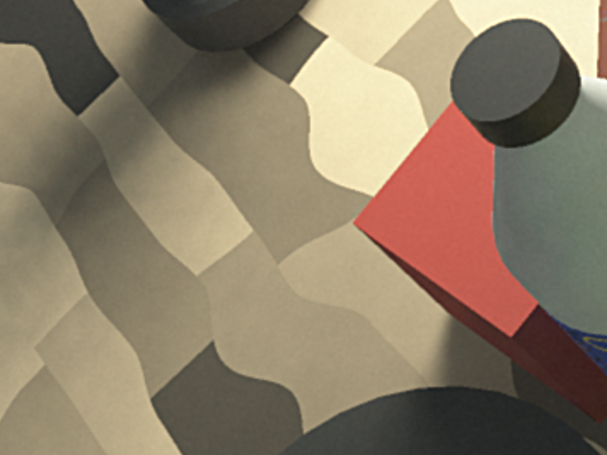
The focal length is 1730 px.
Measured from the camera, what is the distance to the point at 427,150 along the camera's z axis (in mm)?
606

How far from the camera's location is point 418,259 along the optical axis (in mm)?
584

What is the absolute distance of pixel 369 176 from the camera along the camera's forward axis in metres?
0.72

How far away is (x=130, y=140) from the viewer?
0.81m

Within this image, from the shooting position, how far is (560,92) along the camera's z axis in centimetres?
41.8
